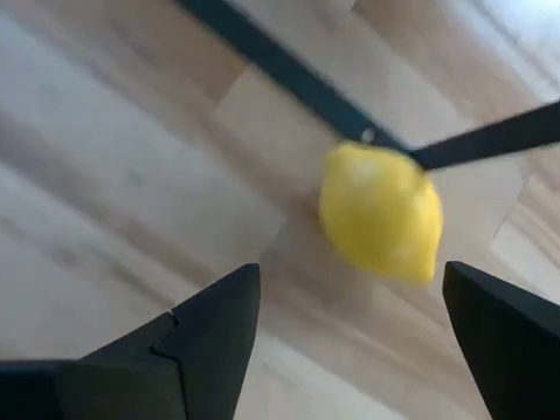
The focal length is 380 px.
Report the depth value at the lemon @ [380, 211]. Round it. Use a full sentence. From the lens, the lemon @ [380, 211] is about 13 cm away.
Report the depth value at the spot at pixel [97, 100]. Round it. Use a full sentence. From the lens, the spot at pixel [97, 100] is about 15 cm away.
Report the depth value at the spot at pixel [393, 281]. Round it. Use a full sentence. From the lens, the spot at pixel [393, 281] is about 17 cm away.
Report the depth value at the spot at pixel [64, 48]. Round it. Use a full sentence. From the lens, the spot at pixel [64, 48] is about 14 cm away.
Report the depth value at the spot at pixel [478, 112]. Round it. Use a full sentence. From the lens, the spot at pixel [478, 112] is about 17 cm away.
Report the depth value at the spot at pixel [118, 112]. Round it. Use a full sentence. From the lens, the spot at pixel [118, 112] is about 15 cm away.
